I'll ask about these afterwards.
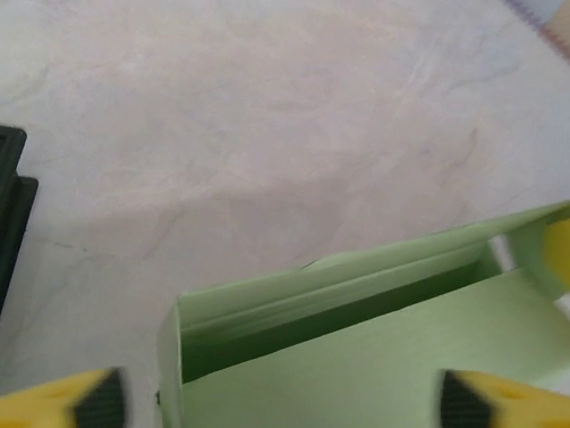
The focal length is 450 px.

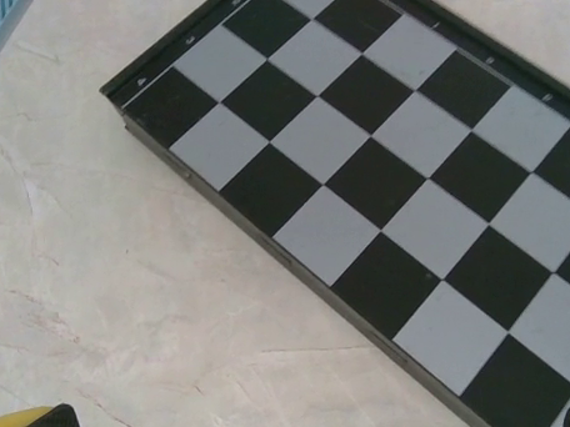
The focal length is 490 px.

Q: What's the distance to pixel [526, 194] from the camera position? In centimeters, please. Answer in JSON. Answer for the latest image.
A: {"result_cm": 25.3}
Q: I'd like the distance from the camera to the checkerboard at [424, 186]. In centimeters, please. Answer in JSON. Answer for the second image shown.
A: {"result_cm": 25.9}
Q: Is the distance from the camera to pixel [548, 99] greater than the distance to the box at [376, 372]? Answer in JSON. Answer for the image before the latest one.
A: {"result": true}
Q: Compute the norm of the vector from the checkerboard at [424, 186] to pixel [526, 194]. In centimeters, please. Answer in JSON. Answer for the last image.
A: {"result_cm": 5.4}
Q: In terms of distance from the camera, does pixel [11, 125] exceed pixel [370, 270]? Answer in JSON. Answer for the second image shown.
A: {"result": true}
